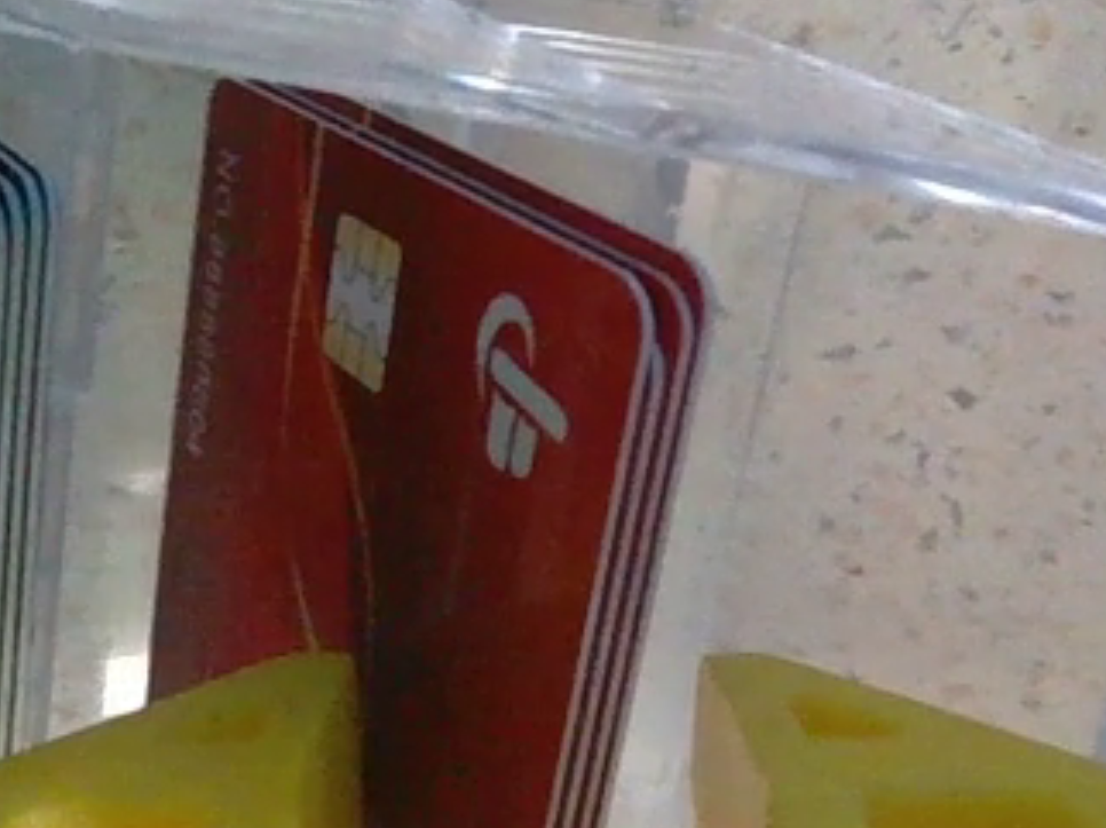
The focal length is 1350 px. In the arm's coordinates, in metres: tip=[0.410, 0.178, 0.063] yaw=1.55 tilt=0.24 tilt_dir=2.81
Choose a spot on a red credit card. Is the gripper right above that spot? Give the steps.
Red credit card: pixel (424, 393)
Spot straight below the gripper: (529, 719)
Error right in the picture ≈ -0.006 m
Error up in the picture ≈ 0.024 m
Picture right, in the arm's axes = (cos(yaw), sin(yaw)) = (cos(1.55), sin(1.55)) = (0.021, 1.000)
Picture up, in the arm's axes = (-sin(yaw), cos(yaw)) = (-1.000, 0.021)
Move = error right × picture right + error up × picture up = -0.006 × (0.021, 1.000) + 0.024 × (-1.000, 0.021) = (-0.024, -0.005) m
New position = tip + move = (0.410, 0.178) + (-0.024, -0.005) = (0.386, 0.173) m
Length of the move = √((-0.024)² + (-0.005)²) = 0.025 m
Lined up (within 0.02 m)? 0.025 ≥ 0.02, so no
